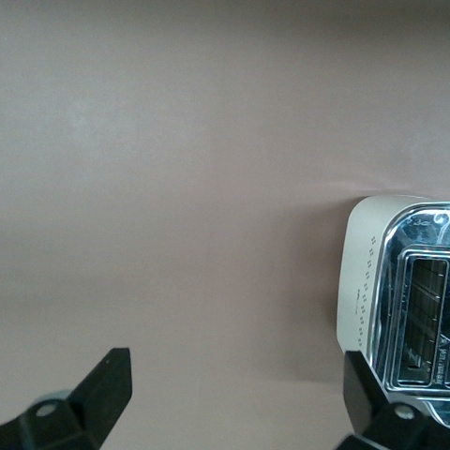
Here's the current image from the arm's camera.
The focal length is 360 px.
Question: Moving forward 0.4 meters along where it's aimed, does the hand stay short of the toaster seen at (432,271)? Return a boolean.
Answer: False

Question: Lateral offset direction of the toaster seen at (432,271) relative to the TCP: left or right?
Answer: Right, as far as I can tell.

